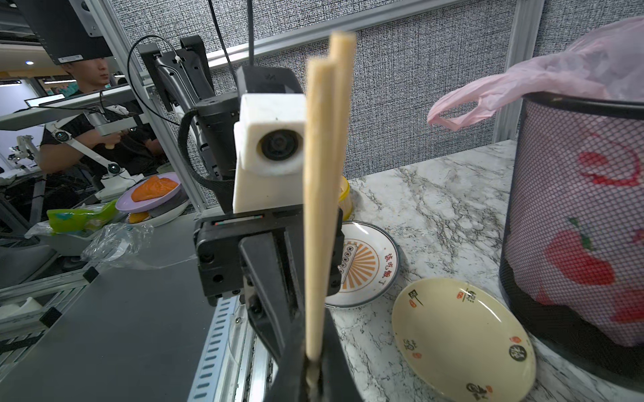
Input: Judging from the image, how far is pixel column 404, row 148 from pixel column 256, row 348, in mm?
Output: 680
Input: Judging from the image, how far is pixel column 457, row 213 from pixel column 402, row 70, in mm?
Output: 412
Input: Judging from the image, how far is pixel column 458, row 293 from pixel column 373, row 319, in mm?
Output: 132
Input: Estimate the camera's range to pixel column 373, row 319. Measure in mm.
Output: 343
Input: depth of pixel column 47, row 365
Measure in mm.
Output: 399
Input: Estimate the camera's range to pixel column 256, row 348. Measure in mm.
Output: 347
